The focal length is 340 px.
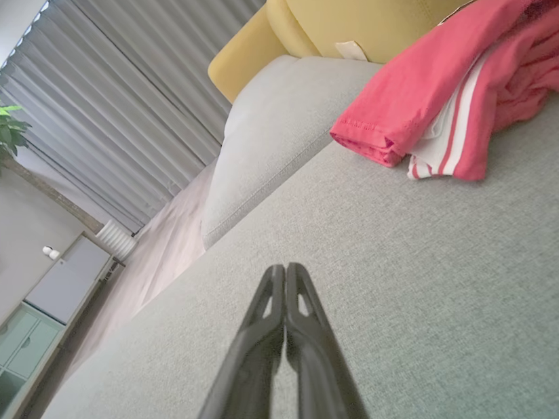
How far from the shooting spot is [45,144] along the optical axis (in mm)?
3780

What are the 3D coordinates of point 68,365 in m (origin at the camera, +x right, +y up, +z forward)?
(-1.458, -1.067, 2.168)

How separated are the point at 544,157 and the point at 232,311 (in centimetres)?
25.2

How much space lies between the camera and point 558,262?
0.485 ft

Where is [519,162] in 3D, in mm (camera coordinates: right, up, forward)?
(144, 28, 200)

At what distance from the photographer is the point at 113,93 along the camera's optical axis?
3625mm

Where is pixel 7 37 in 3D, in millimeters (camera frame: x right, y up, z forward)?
(-2631, 1661, 3318)

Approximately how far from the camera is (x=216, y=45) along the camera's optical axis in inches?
139.62

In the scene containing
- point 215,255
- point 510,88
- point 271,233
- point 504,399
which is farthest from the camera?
point 215,255

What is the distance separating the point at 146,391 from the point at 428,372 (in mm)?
270

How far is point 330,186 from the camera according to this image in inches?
13.41

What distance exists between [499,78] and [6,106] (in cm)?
416.0

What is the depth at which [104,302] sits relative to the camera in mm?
2687

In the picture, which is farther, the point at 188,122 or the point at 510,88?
the point at 188,122

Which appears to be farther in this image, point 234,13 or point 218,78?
point 234,13

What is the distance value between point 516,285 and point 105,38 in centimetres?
411.6

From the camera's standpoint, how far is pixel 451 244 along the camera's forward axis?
0.191 m

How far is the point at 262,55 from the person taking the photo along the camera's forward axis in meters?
2.727

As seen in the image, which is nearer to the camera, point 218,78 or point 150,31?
point 218,78

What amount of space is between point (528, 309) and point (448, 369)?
1.77 inches

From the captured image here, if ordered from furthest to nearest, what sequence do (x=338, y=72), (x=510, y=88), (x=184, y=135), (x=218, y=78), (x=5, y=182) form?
(x=184, y=135)
(x=5, y=182)
(x=218, y=78)
(x=338, y=72)
(x=510, y=88)

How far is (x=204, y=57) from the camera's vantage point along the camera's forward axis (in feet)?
11.757

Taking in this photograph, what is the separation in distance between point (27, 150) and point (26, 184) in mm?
563
